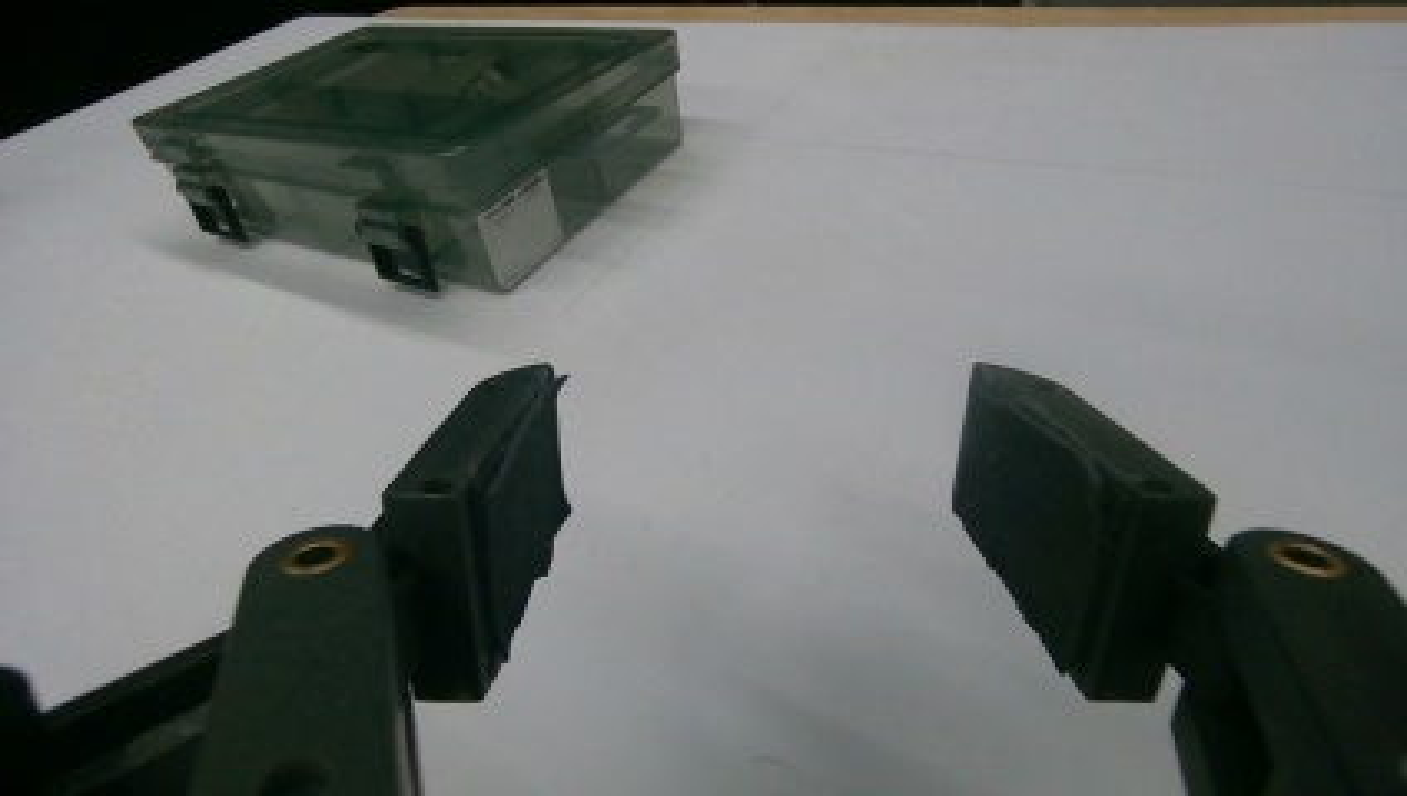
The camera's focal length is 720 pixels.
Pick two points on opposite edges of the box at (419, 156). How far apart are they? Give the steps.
True size ~ 21.0 cm
Opposite edges: (150, 152), (658, 160)
Size in the image = sqrt((658 - 150)**2 + (160 - 152)**2) = 508 px
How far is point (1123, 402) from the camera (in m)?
0.178
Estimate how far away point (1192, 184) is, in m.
0.245
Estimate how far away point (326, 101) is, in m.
0.317
